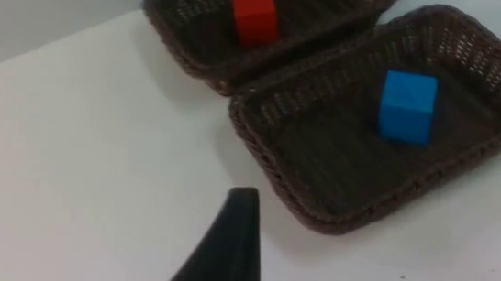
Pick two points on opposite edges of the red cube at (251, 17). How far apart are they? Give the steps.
Physical size ≈ 4.9 cm
Opposite edges: (235, 20), (275, 13)
Size in pixels = √((275 - 235)² + (20 - 13)²) = 41 px
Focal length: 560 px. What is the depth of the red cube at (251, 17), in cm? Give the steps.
Depth = focal length · physical size / size in pixels = 560 · 4.9 / 41 = 66.9 cm
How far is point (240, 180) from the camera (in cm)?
58.0
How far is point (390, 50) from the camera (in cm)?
63.8
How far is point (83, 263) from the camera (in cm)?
53.1
